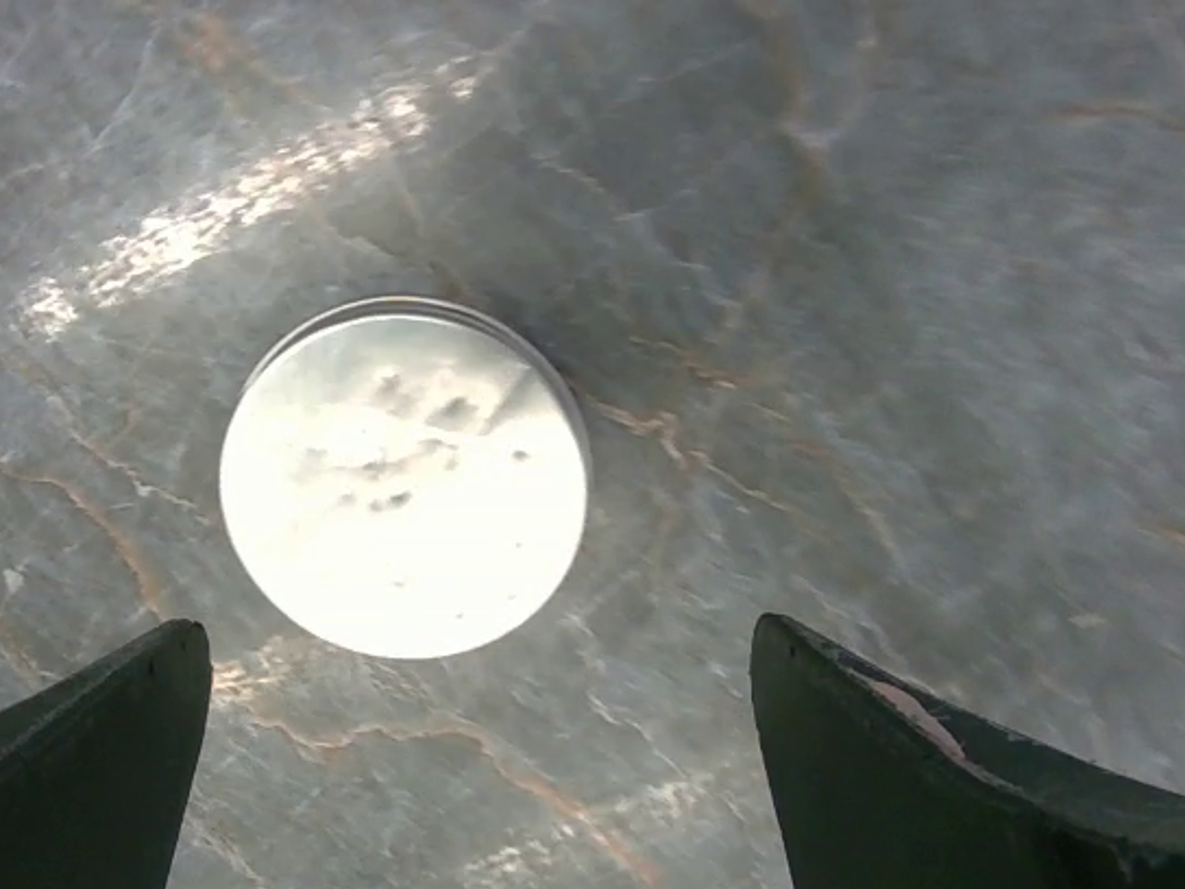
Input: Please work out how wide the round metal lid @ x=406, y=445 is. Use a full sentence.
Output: In reality, the round metal lid @ x=406, y=445 is 82 mm wide.
